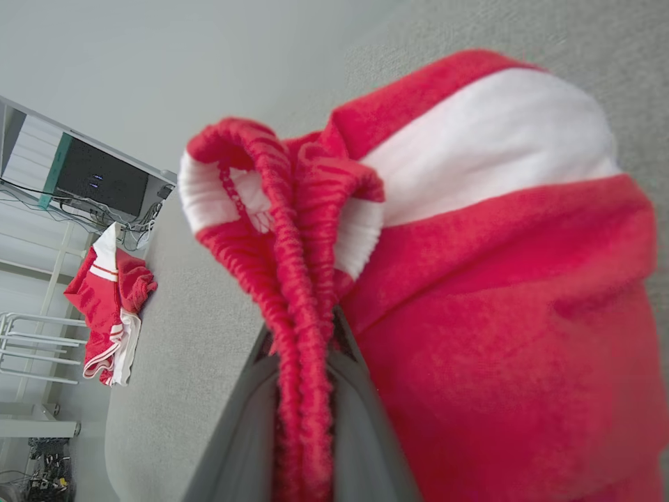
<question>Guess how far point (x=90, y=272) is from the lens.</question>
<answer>Estimated at 497 mm.</answer>
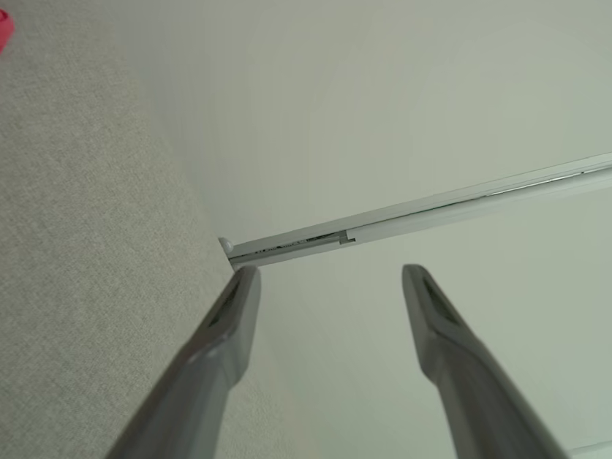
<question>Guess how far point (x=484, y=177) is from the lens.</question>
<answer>Estimated at 716 mm.</answer>
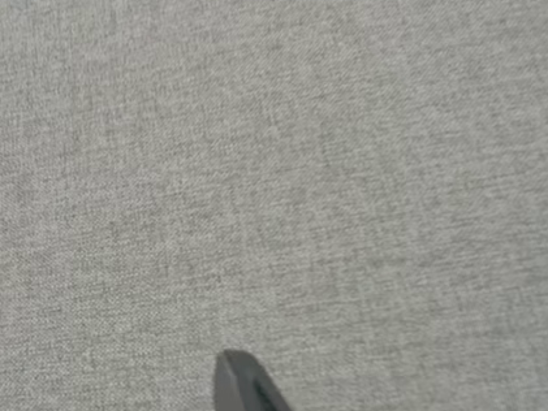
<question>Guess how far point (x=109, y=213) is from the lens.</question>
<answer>Estimated at 167 mm.</answer>
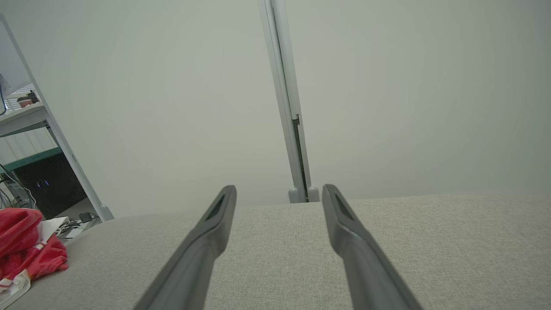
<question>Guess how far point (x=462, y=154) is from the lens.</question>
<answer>Estimated at 629 mm.</answer>
